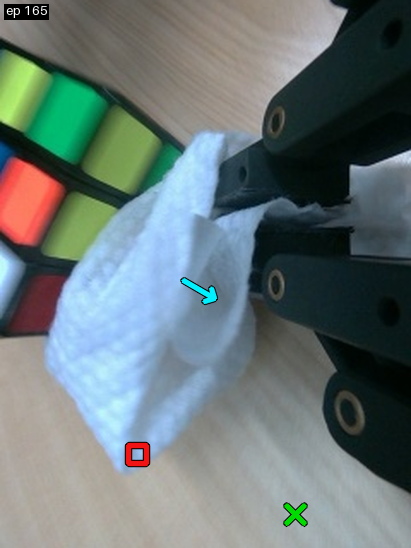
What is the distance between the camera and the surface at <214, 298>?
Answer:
8.6 cm
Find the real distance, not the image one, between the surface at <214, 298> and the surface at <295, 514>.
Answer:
6.5 cm
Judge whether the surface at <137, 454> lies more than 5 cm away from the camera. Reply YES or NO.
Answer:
YES
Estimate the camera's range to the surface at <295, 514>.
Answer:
10.1 cm
